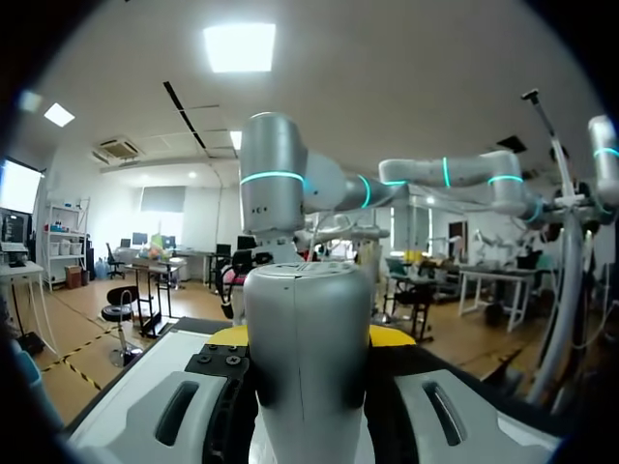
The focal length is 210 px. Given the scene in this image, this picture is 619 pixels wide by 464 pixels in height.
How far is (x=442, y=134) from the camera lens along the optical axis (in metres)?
2.223

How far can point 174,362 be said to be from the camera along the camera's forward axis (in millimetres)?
285

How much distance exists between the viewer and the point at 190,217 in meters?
4.136

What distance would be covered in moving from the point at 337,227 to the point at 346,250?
3127 mm

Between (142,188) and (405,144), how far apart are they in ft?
19.423

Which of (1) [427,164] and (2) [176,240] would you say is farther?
(2) [176,240]

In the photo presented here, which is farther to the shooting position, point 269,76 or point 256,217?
point 269,76

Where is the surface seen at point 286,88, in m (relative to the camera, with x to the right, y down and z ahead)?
(-0.294, -1.607, 1.736)

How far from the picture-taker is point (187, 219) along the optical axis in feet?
13.490

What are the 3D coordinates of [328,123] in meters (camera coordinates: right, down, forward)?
(0.188, -1.560, 2.437)

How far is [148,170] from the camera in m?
3.210

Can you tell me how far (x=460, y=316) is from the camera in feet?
8.031

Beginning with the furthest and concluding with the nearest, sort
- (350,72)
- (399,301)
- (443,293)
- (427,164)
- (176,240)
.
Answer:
1. (176,240)
2. (443,293)
3. (399,301)
4. (350,72)
5. (427,164)

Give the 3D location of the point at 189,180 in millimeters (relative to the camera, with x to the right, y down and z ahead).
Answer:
(-2951, -1390, 4039)

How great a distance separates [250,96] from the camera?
1822 millimetres

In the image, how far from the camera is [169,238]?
156.28 inches

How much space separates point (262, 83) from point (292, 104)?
0.500m

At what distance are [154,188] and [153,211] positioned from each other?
22.65 inches

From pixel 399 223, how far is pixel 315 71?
12.841ft

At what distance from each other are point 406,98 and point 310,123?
130.6 cm

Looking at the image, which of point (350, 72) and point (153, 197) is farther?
point (153, 197)

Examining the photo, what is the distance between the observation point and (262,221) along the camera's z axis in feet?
0.856

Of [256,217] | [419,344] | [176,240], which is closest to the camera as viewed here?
[256,217]
